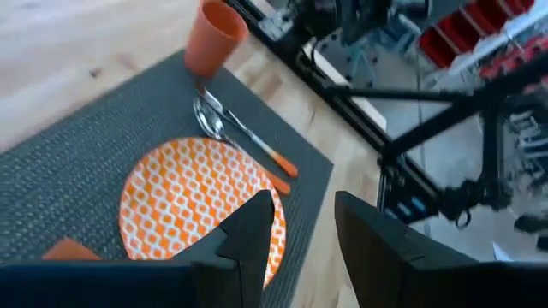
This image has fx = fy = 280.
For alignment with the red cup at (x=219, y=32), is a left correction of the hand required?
yes
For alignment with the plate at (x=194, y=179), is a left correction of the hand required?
yes
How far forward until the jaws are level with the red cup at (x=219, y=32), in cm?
33.3 cm
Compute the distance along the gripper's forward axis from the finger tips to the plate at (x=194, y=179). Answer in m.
0.246 m
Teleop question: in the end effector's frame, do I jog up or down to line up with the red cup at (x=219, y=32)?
up
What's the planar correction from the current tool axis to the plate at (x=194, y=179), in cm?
12.1 cm to the left, then 10.1 cm down
